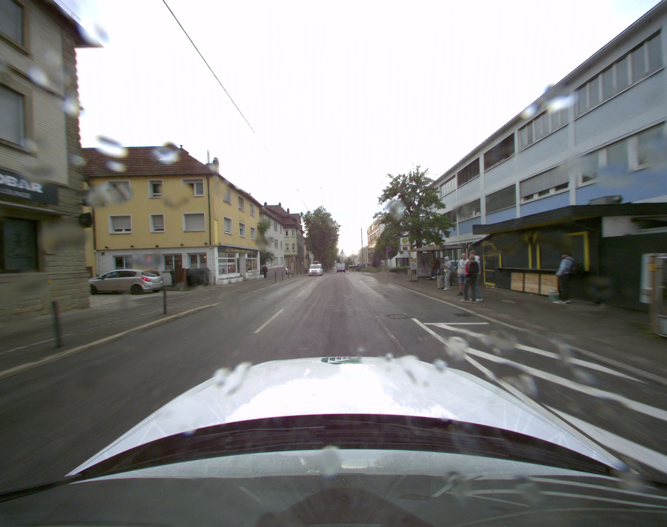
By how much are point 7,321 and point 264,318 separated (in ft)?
25.3

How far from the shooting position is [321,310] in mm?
8318

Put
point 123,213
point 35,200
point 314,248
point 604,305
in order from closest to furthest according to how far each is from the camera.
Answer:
point 604,305 < point 35,200 < point 123,213 < point 314,248

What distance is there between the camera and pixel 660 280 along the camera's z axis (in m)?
5.02

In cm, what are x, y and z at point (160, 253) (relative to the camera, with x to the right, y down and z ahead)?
(-1457, -67, 2048)

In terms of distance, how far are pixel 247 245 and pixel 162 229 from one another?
876 cm

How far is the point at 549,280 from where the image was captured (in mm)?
9204

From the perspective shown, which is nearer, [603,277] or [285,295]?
[603,277]

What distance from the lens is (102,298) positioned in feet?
42.3

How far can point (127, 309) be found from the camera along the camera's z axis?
9507 millimetres

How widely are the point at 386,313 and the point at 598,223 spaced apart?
6.94 meters

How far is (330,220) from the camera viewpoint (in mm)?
62616

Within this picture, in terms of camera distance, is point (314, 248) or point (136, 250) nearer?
point (136, 250)

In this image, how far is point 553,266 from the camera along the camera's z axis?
363 inches

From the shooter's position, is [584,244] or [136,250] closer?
[584,244]

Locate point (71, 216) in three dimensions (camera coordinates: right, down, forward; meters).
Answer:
(-9.84, -1.65, 9.20)

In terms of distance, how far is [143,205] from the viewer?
2029 cm

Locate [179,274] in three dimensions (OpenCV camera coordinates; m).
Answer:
(-10.43, 0.82, 16.39)

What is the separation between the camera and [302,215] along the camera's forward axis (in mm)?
62238

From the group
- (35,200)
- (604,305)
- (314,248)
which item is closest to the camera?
(604,305)

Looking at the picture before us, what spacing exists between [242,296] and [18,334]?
24.4 ft

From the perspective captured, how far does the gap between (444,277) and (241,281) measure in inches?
752

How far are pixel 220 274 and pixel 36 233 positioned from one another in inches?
526
